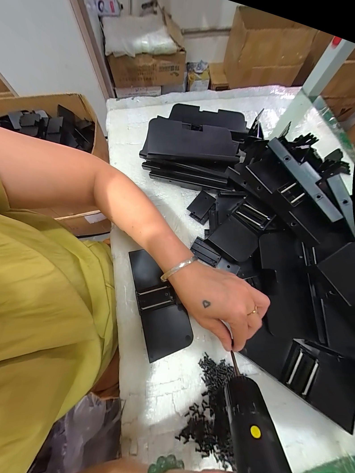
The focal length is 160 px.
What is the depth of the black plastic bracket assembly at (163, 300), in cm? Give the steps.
Endpoints: (140, 249), (163, 357)
Real size ≈ 18.2 cm
Size in pixels = √((163 - 140)² + (357 - 249)²) = 110 px
Depth = focal length · real size / size in pixels = 160 · 18.2 / 110 = 26.5 cm
